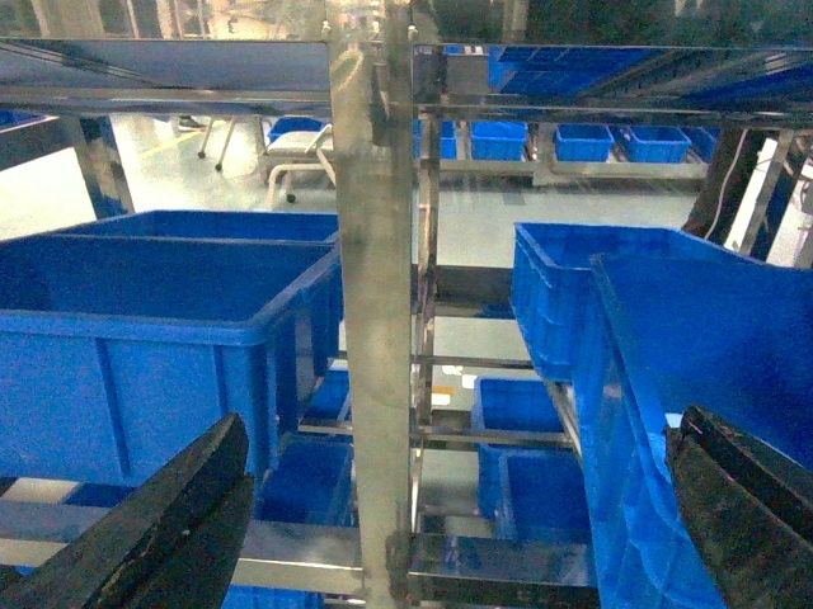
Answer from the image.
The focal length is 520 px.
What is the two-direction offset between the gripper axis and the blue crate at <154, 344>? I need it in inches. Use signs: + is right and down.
(-8.6, 6.2)
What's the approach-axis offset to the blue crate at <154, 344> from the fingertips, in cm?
26.8
